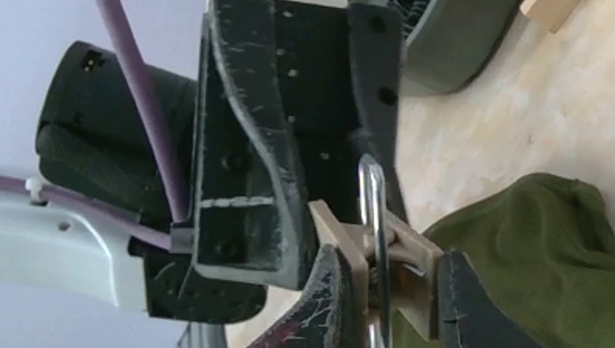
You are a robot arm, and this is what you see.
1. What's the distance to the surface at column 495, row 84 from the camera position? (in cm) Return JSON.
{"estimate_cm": 43}
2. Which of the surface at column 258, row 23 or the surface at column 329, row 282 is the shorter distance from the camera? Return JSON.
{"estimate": "surface at column 329, row 282"}
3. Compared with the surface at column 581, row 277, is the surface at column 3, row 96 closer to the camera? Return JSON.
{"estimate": false}
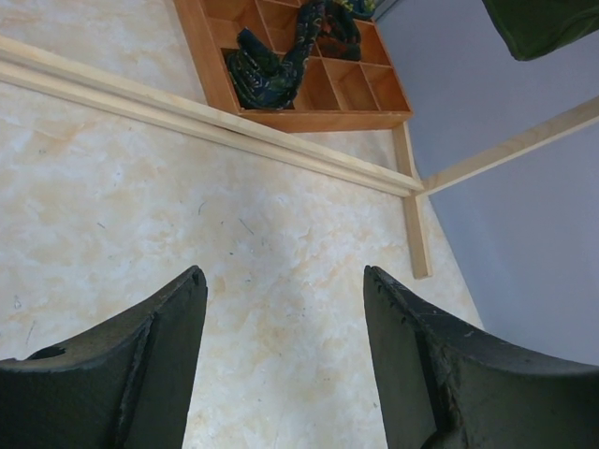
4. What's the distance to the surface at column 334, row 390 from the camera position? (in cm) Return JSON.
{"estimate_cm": 45}
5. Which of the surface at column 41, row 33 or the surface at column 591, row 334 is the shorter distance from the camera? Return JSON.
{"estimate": "surface at column 41, row 33"}
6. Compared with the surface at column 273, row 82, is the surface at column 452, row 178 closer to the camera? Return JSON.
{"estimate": false}
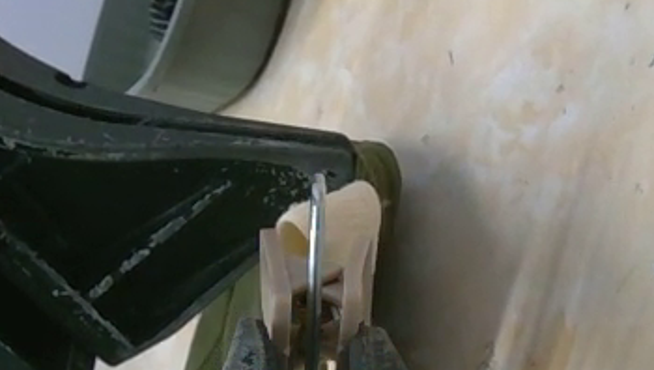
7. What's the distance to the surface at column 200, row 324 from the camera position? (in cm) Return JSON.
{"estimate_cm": 43}
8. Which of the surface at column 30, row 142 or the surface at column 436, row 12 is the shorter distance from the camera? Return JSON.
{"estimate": "surface at column 30, row 142"}
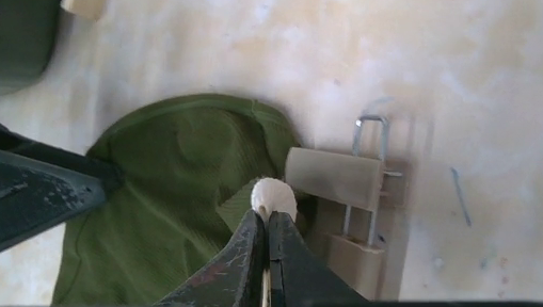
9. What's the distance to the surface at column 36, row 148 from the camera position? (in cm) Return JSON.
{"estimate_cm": 30}
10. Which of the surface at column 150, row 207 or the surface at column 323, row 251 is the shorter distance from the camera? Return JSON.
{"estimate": "surface at column 323, row 251"}
